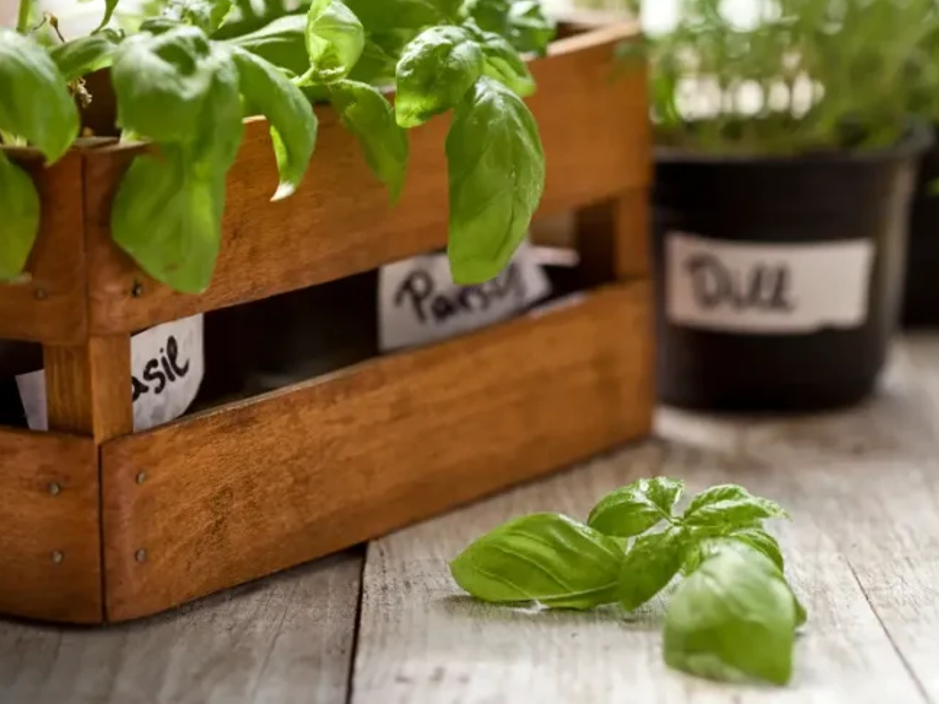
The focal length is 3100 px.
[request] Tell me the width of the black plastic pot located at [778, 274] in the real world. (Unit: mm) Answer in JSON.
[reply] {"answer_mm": 114}
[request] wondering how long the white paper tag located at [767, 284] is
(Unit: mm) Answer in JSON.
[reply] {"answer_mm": 80}
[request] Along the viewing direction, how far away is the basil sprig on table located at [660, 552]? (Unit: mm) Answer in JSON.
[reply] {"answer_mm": 981}
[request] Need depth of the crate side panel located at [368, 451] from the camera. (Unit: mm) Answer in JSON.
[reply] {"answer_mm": 1057}
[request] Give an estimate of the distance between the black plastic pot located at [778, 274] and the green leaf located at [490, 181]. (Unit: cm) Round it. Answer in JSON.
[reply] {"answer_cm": 27}
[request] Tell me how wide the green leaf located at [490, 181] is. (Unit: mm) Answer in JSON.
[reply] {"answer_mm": 30}
